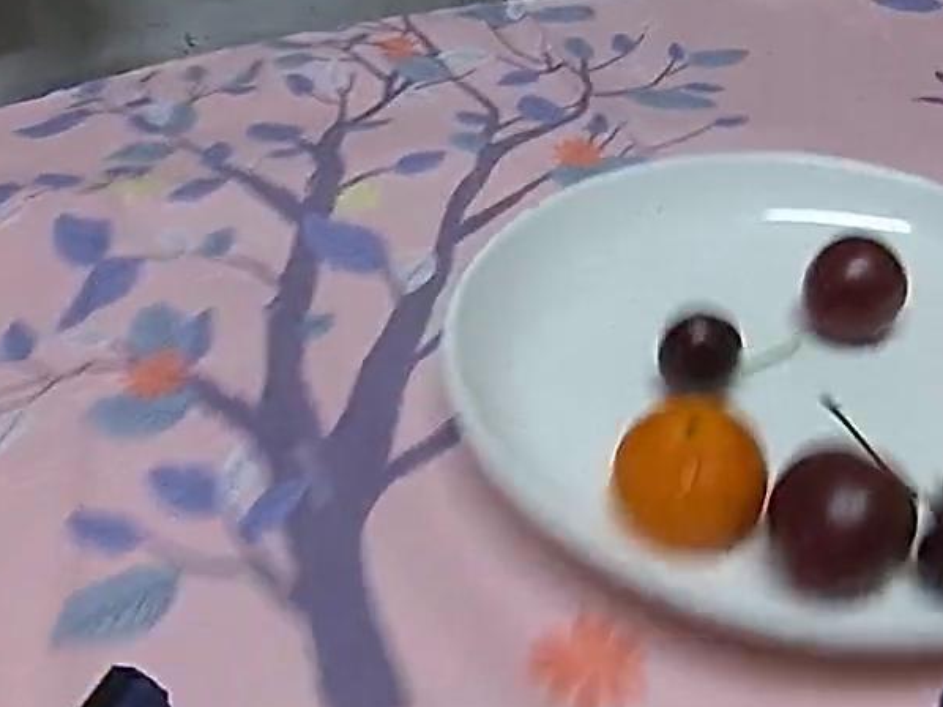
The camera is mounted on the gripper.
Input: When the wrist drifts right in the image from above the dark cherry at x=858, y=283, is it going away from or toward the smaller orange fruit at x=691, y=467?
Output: away from
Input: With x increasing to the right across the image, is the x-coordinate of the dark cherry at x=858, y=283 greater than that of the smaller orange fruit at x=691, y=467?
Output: yes
